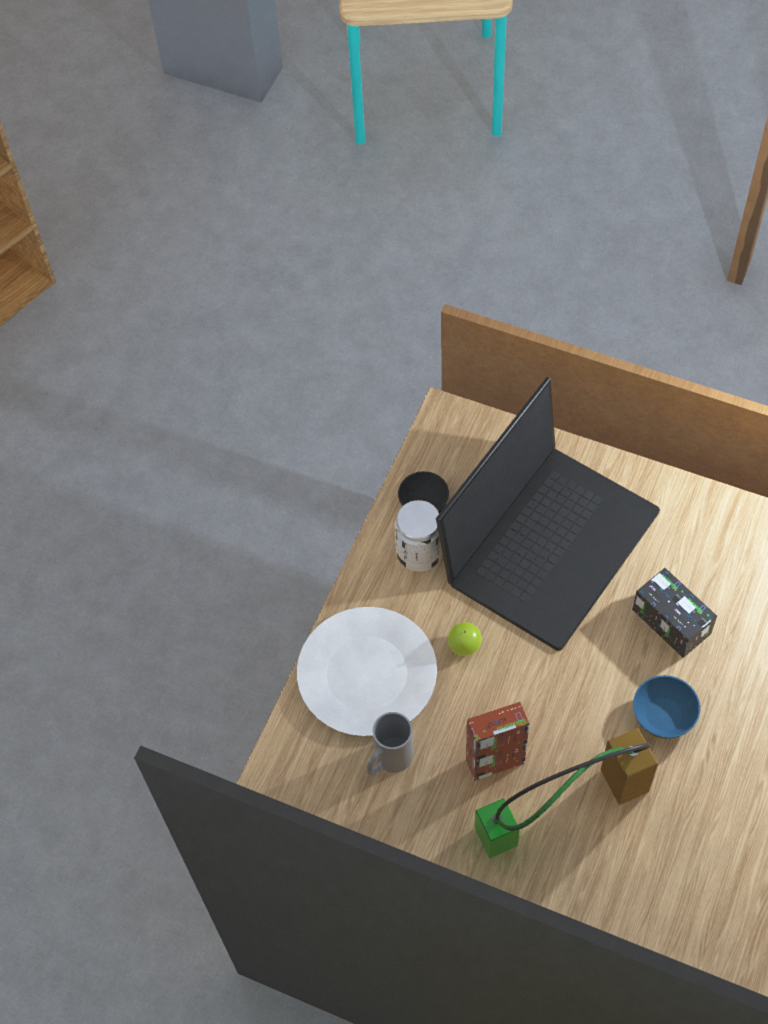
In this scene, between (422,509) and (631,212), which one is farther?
(631,212)

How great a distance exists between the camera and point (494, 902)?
6.799 ft

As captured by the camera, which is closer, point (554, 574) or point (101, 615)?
point (554, 574)

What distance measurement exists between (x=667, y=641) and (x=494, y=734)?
1.439 feet

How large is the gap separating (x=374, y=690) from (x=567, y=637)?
35.7 centimetres

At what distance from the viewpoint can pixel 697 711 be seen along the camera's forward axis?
271.3 cm

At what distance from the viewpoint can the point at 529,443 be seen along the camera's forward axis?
288.7cm

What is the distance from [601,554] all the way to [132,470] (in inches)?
56.47

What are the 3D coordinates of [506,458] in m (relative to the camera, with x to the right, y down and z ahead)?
(0.219, -0.096, 2.827)

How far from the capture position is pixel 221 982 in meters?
3.265

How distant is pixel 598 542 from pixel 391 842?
0.679 m

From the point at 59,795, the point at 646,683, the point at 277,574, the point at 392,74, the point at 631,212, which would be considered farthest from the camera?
the point at 392,74

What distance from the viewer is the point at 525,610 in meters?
2.844

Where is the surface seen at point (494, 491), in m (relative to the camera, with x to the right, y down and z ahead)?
(0.199, -0.037, 2.848)

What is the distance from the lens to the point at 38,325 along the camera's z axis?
4119mm

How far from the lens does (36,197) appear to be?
14.225 ft

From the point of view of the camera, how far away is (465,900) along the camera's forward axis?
211.6 cm
